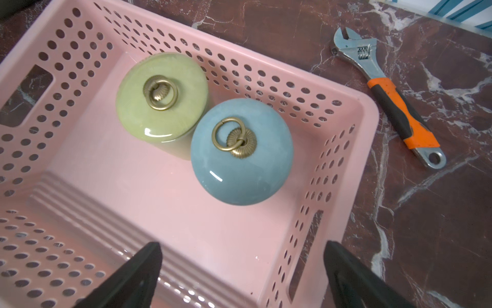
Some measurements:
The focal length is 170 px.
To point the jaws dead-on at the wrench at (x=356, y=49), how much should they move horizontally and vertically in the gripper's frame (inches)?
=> right 6 in / up 4 in
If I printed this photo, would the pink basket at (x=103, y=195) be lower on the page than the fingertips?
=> no
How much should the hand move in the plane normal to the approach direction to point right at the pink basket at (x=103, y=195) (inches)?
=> left 7 in / down 2 in
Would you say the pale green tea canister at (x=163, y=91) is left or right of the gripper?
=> left
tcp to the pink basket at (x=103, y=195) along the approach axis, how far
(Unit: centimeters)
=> around 11 cm
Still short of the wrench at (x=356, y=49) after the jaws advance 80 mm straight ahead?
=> yes
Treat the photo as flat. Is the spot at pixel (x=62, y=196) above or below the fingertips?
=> above
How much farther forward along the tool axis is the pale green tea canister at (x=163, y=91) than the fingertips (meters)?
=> around 0.08 m
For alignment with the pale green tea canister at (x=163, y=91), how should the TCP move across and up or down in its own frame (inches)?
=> left 2 in / up 3 in
